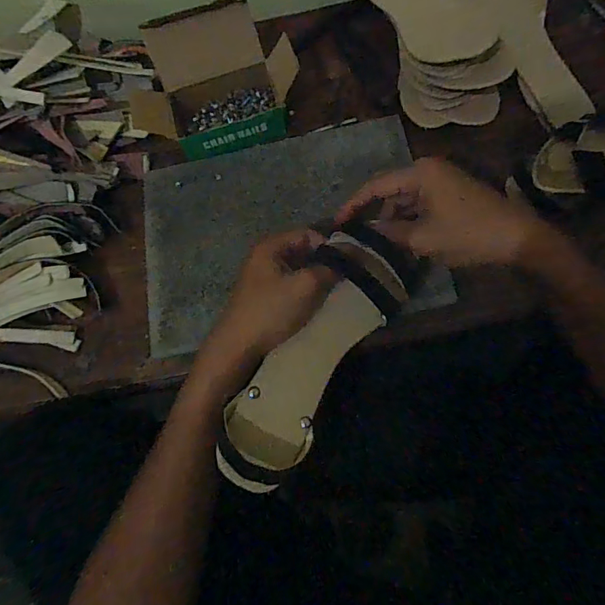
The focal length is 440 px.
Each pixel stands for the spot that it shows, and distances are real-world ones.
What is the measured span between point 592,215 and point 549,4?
11.81 inches

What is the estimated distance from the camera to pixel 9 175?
465 mm

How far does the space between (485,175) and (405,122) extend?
0.105 metres

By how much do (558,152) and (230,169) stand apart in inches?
12.88

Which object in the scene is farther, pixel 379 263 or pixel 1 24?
pixel 1 24

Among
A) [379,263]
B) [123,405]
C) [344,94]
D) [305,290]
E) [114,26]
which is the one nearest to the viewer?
[305,290]

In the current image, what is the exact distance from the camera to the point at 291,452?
1.095 feet

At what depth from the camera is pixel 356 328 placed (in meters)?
0.378

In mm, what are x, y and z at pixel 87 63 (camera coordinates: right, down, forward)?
(-245, -276, 485)

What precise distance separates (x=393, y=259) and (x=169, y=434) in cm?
21.3

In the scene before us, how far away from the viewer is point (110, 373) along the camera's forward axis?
461mm

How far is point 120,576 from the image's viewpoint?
30.3 centimetres

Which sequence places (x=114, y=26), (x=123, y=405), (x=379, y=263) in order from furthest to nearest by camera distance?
(x=114, y=26) > (x=123, y=405) > (x=379, y=263)

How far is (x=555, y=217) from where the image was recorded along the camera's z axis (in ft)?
1.325

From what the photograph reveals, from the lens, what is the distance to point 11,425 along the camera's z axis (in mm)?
428

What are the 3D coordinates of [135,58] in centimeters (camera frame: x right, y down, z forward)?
(-20.0, -29.5, 50.8)

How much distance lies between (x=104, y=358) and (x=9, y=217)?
174 mm

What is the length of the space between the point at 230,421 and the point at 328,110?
0.365m

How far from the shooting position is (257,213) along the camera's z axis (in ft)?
1.503

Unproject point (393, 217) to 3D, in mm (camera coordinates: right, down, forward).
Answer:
(72, -69, 342)

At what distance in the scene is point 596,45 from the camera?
0.483 m

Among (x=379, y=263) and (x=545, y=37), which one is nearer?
(x=379, y=263)

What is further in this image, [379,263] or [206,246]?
[206,246]
